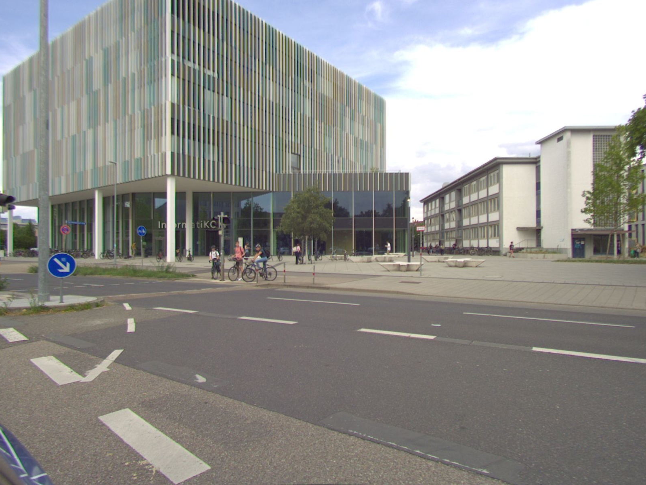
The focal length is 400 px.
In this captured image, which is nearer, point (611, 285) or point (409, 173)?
point (611, 285)

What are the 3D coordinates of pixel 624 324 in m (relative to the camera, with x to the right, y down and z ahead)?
(5.83, 1.53, 7.75)

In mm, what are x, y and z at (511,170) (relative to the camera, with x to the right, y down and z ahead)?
(22235, -8249, 47254)

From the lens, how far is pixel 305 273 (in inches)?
857

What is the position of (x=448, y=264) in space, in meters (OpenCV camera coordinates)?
(7.65, 1.33, 24.47)

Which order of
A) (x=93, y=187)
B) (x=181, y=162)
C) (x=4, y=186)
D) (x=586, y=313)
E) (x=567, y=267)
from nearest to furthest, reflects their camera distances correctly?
(x=586, y=313) < (x=567, y=267) < (x=181, y=162) < (x=93, y=187) < (x=4, y=186)

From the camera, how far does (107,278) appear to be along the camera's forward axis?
75.3 ft

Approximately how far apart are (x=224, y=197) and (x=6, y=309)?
46.5 metres

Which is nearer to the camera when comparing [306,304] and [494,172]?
[306,304]

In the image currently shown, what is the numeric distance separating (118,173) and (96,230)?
27.8 ft

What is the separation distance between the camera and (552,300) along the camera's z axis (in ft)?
38.1

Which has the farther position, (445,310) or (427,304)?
(427,304)

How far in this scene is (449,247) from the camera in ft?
224

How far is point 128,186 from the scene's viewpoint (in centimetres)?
4424

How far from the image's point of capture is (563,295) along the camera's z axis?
40.6ft

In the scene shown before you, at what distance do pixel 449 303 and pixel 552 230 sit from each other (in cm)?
3849

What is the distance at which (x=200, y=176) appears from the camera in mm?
40940

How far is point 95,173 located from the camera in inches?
1818

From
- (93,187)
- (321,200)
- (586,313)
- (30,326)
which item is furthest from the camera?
(93,187)

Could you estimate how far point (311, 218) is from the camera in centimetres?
2904

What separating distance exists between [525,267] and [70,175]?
170 ft

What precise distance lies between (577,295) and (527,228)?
38.0 m

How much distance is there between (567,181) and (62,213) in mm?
67857
